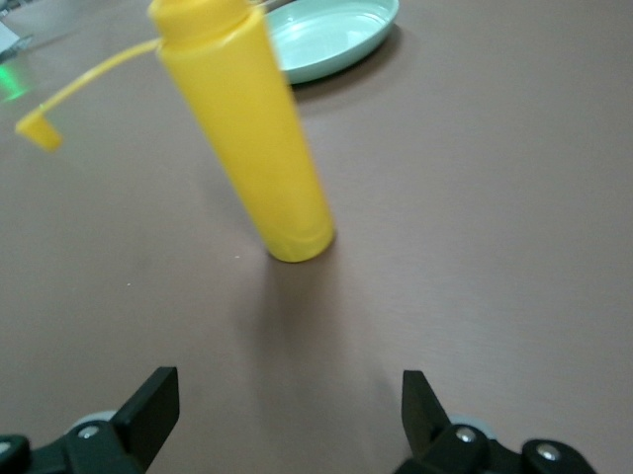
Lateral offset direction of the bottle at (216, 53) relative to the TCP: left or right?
left

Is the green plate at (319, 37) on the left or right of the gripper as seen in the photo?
right

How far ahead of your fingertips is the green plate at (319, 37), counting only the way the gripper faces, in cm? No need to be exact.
31 cm

